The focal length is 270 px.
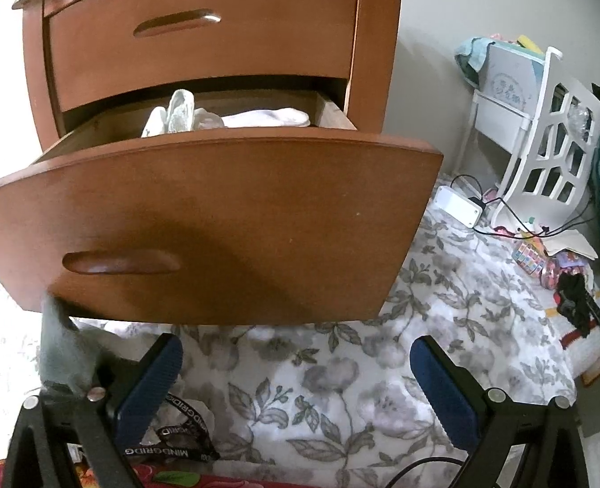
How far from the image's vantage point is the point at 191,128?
0.183 m

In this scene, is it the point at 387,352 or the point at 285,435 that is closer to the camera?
the point at 285,435

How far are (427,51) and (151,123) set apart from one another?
68.6 cm

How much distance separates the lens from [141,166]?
10.9cm

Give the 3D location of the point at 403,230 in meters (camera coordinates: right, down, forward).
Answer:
(0.060, -0.008, 0.151)

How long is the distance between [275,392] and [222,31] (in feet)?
1.296

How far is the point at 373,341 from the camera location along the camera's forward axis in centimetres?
32.6

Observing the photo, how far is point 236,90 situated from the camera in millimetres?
357

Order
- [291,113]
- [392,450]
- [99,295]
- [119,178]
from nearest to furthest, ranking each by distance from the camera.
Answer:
[119,178]
[99,295]
[392,450]
[291,113]

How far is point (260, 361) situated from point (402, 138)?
0.277 m

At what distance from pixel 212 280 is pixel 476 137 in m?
0.869

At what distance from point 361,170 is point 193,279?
11.8cm

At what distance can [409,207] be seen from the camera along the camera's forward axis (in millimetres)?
140

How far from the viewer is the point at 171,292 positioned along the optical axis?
17.0 cm

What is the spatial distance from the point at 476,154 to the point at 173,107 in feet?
2.885

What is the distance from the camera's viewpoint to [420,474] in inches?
7.44

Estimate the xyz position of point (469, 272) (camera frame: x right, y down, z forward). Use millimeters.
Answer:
(308, 49, 425)

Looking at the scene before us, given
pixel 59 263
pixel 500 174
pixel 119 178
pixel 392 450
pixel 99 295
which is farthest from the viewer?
pixel 500 174

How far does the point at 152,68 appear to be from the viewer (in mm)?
225

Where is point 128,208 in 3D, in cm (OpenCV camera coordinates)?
(-9.0, -2.0, 12.2)

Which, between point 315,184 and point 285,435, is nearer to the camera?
point 315,184

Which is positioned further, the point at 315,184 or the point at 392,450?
the point at 392,450

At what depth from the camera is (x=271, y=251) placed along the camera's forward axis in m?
0.152
